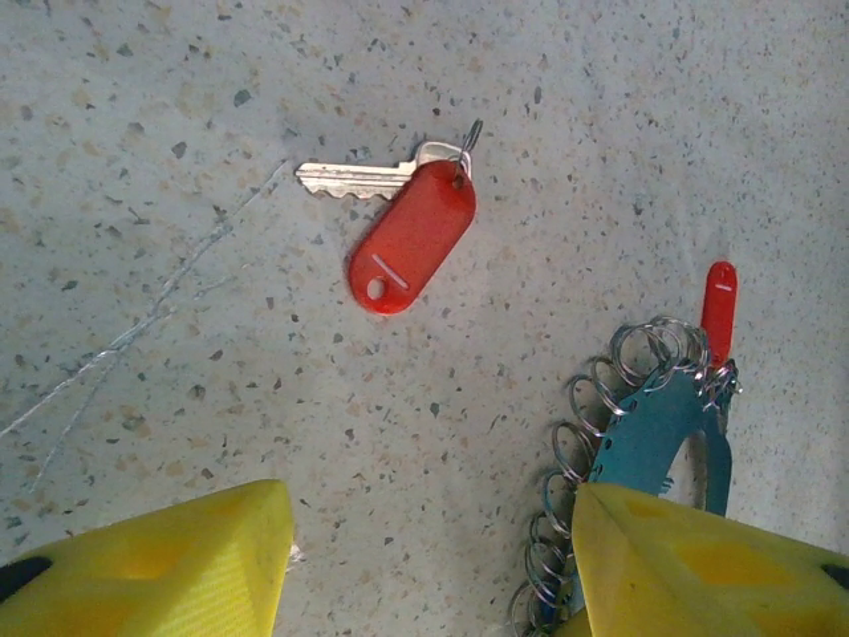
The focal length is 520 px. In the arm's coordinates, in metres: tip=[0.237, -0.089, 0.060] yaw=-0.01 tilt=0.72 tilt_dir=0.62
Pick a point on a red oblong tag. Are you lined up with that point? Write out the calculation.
Red oblong tag: at (413, 238)
Going straight down, the gripper lands at: (319, 437)
Error right in the image ≈ 0.026 m
Error up in the image ≈ 0.052 m
Image right, in the arm's axes = (cos(yaw), sin(yaw)) = (cos(-0.01), sin(-0.01)) = (1.000, -0.010)
Image up, in the arm's axes = (-sin(yaw), cos(yaw)) = (0.010, 1.000)
Move = error right × image right + error up × image up = 0.026 × (1.000, -0.010) + 0.052 × (0.010, 1.000) = (0.027, 0.052) m
Target = tip + move = (0.237, -0.089) + (0.027, 0.052) = (0.264, -0.037) m
Distance to move = √(0.027² + 0.052²) = 0.059 m
Lined up (within 0.02 m)? 0.059 ≥ 0.02, so no
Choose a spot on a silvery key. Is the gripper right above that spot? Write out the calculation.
Silvery key: at (348, 179)
Going straight down, the gripper lands at: (319, 437)
Error right in the image ≈ 0.007 m
Error up in the image ≈ 0.066 m
Image right, in the arm's axes = (cos(yaw), sin(yaw)) = (cos(-0.01), sin(-0.01)) = (1.000, -0.010)
Image up, in the arm's axes = (-sin(yaw), cos(yaw)) = (0.010, 1.000)
Move = error right × image right + error up × image up = 0.007 × (1.000, -0.010) + 0.066 × (0.010, 1.000) = (0.008, 0.066) m
Target = tip + move = (0.237, -0.089) + (0.008, 0.066) = (0.245, -0.023) m
Distance to move = √(0.008² + 0.066²) = 0.066 m
Lined up (within 0.02 m)? 0.066 ≥ 0.02, so no
